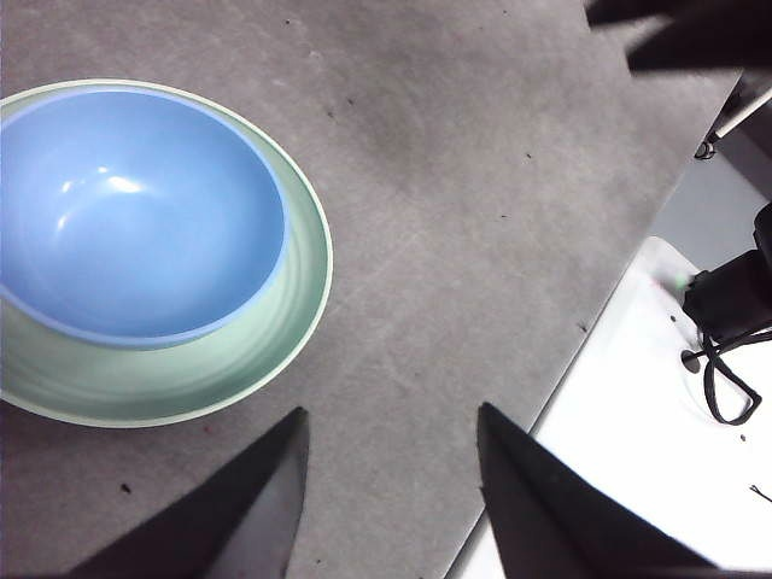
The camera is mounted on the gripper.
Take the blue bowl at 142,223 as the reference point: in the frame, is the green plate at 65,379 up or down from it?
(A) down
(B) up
(A)
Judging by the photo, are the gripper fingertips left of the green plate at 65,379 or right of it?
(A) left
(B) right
(B)
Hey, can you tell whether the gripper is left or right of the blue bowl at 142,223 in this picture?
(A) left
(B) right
(B)
